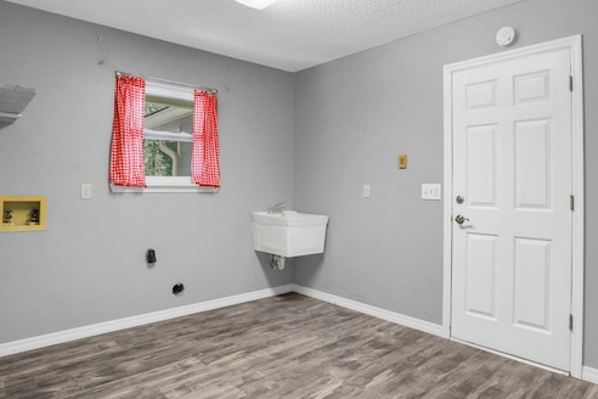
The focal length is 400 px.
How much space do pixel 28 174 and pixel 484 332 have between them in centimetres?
355

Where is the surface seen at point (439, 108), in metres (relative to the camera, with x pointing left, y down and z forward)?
(-1.15, -0.74, 3.21)

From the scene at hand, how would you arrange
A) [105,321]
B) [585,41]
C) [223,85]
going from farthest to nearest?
[223,85] → [105,321] → [585,41]

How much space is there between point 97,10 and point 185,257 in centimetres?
214

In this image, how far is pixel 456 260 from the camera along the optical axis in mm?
3124

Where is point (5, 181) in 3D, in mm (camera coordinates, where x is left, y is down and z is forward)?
(2059, -129, 2993)

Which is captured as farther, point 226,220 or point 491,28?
point 226,220

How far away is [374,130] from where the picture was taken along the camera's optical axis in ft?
12.3

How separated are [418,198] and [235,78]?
2224mm

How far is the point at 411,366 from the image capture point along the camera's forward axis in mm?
2699

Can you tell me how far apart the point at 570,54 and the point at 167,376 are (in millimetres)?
3306

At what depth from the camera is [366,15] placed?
302cm

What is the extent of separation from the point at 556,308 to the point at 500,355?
21.3 inches

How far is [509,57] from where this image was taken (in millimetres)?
2754

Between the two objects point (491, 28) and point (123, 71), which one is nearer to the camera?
point (491, 28)

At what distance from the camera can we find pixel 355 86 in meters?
3.92

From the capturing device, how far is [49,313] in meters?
3.18

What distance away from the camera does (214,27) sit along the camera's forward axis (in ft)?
10.9

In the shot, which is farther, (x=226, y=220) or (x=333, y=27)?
(x=226, y=220)

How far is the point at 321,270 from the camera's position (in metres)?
4.34

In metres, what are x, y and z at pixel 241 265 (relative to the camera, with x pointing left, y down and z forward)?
(0.58, 0.68, 4.23)

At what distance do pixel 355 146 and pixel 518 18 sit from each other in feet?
5.73

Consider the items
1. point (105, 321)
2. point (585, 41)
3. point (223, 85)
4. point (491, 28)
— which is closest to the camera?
point (585, 41)
